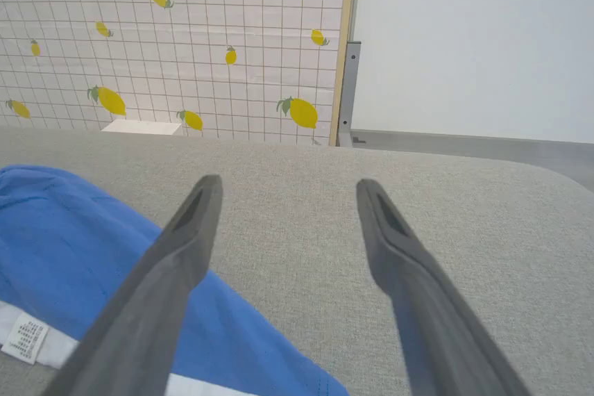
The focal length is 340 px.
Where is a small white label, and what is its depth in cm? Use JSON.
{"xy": [28, 334], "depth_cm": 22.7}
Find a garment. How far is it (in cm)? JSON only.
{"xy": [34, 244], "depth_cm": 25.3}
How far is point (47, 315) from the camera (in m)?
0.23
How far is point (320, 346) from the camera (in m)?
0.23
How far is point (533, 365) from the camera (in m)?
0.22
